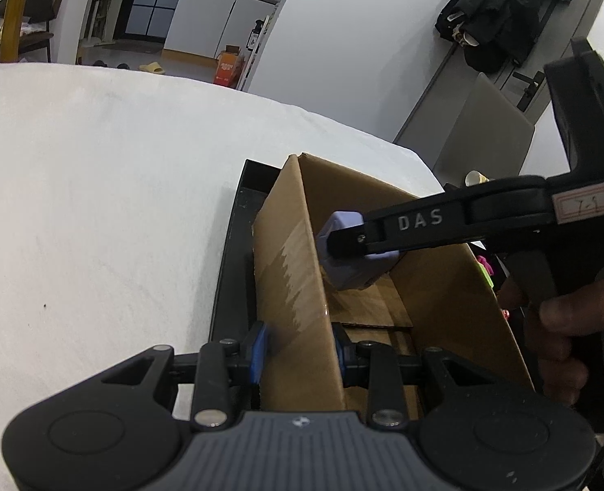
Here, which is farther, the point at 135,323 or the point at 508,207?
the point at 135,323

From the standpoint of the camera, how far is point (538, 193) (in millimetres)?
89

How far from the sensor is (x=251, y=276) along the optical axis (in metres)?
0.246

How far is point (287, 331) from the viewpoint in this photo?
13.9 centimetres

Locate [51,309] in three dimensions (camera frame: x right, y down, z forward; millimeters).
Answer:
(-170, 41, 151)

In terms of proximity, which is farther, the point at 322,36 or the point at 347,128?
the point at 322,36

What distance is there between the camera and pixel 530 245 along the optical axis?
110 millimetres

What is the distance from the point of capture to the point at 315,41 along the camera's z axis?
1287 millimetres

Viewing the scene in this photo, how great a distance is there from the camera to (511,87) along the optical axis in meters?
0.954

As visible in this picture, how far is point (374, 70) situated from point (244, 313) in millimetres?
1626

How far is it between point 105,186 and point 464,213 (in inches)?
11.84

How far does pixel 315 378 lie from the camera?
10.7 centimetres

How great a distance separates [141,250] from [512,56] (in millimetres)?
1497

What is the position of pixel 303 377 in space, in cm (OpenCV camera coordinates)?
(0.1, 5.3, 11.5)

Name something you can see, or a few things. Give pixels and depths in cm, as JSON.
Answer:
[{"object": "block", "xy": [345, 270], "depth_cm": 20.0}]

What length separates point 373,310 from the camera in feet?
0.831

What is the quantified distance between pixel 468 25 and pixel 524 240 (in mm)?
1428

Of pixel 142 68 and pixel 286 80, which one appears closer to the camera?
pixel 286 80
